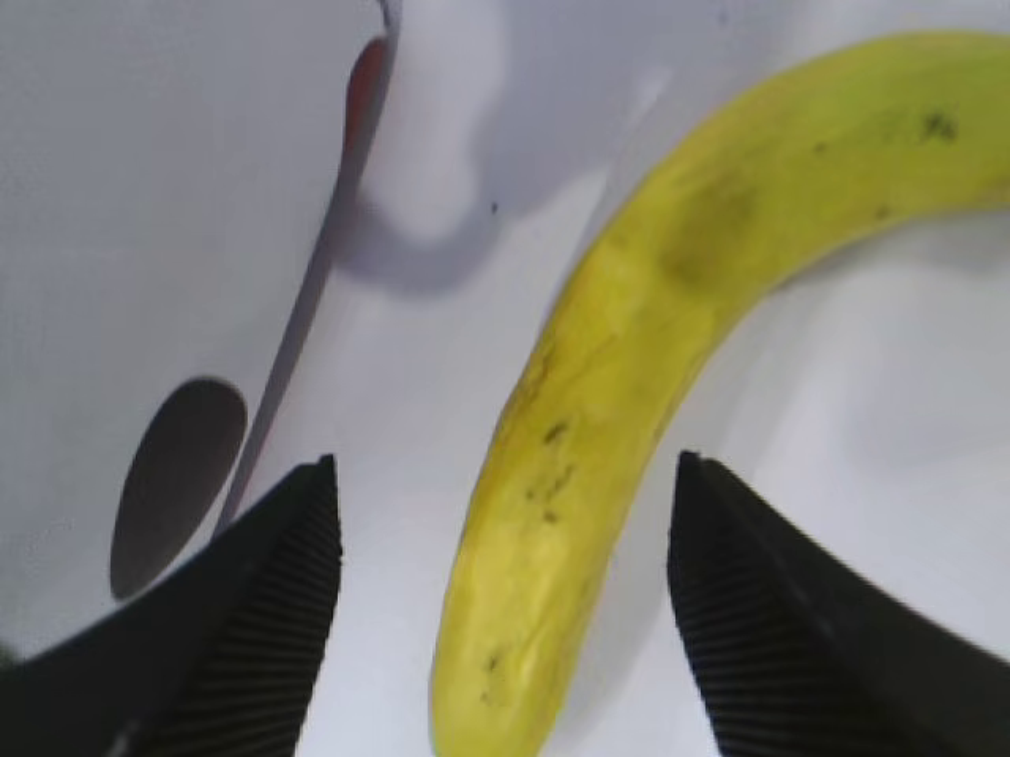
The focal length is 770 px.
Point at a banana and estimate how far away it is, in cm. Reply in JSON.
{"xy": [632, 395], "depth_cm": 14.4}
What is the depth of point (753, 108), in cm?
13.5
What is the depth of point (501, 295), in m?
0.191
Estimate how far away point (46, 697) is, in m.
0.063
